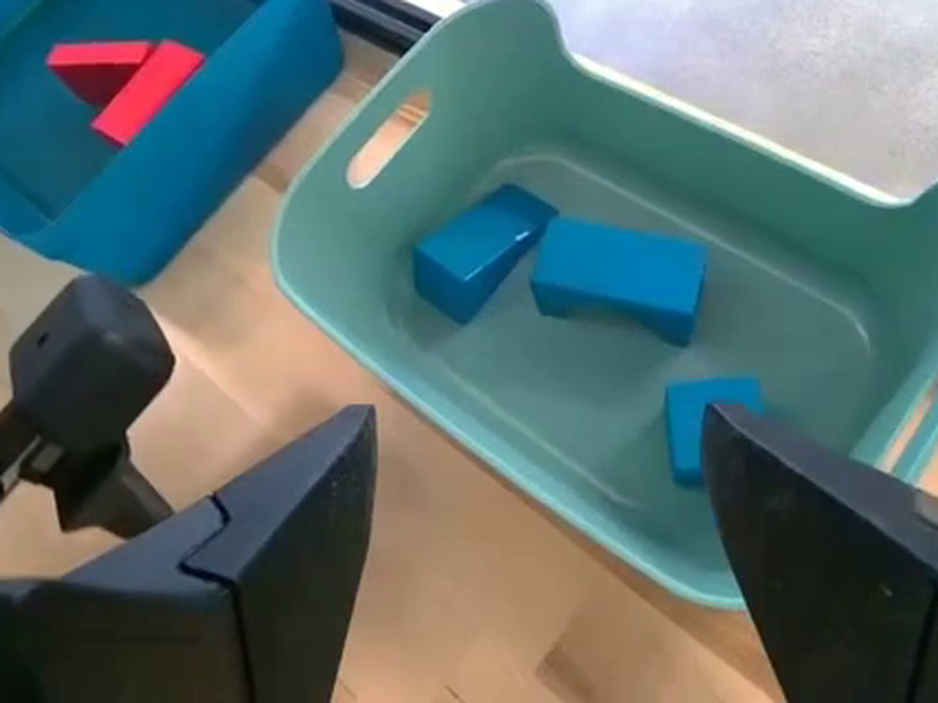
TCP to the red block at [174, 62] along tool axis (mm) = 284
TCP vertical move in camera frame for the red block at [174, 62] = up
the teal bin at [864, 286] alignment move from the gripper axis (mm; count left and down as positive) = [-128, 27]
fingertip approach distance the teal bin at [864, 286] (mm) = 148
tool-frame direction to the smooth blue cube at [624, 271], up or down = down
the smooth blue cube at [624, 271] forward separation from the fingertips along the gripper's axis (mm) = 153
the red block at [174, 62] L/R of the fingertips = left
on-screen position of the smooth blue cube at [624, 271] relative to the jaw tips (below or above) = above
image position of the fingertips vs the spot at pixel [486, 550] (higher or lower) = higher
